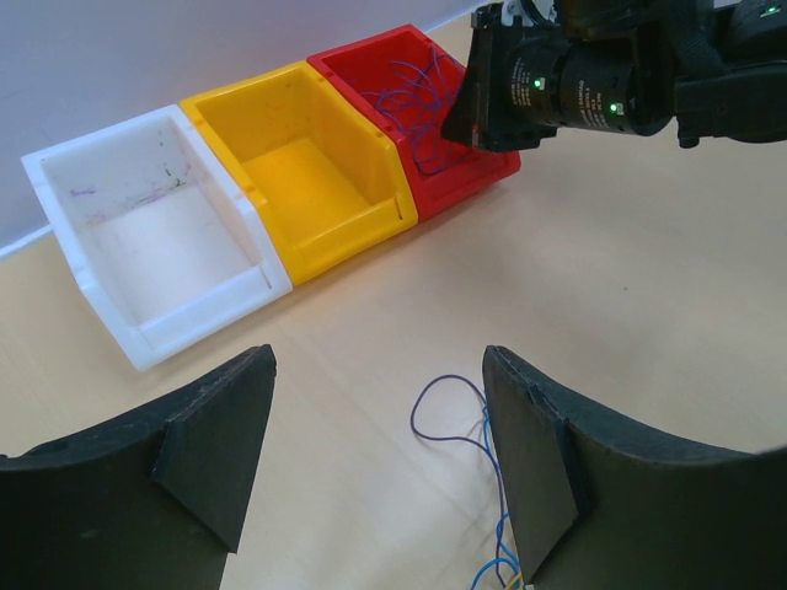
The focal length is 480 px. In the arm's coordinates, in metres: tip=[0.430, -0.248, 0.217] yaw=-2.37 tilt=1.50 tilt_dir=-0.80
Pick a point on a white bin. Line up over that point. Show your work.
White bin: pixel (167, 248)
Where the gripper would land: (378, 501)
Gap right in the image ~ -0.182 m
Gap up in the image ~ 0.198 m
Image right, in the arm's axes = (cos(yaw), sin(yaw)) = (cos(-2.37), sin(-2.37)) = (-0.717, -0.697)
Image up, in the arm's axes = (-sin(yaw), cos(yaw)) = (0.697, -0.717)
Move = gap right * image right + gap up * image up = -0.182 * (-0.717, -0.697) + 0.198 * (0.697, -0.717) = (0.268, -0.015) m
New position = tip + move = (0.430, -0.248) + (0.268, -0.015) = (0.698, -0.263) m
Length of the move = sqrt(0.268**2 + (-0.015)**2) = 0.268 m
Lined up before moving (within 0.02 m)? 0.268 >= 0.02, so no
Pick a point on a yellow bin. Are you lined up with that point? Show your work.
Yellow bin: pixel (321, 175)
Where the gripper would land: (378, 501)
Gap right in the image ~ -0.059 m
Gap up in the image ~ 0.291 m
Image right, in the arm's axes = (cos(yaw), sin(yaw)) = (cos(-2.37), sin(-2.37)) = (-0.717, -0.697)
Image up, in the arm's axes = (-sin(yaw), cos(yaw)) = (0.697, -0.717)
Move = gap right * image right + gap up * image up = -0.059 * (-0.717, -0.697) + 0.291 * (0.697, -0.717) = (0.245, -0.168) m
New position = tip + move = (0.430, -0.248) + (0.245, -0.168) = (0.675, -0.416) m
Length of the move = sqrt(0.245**2 + (-0.168)**2) = 0.297 m
Lined up (within 0.02 m)? 0.297 >= 0.02, so no
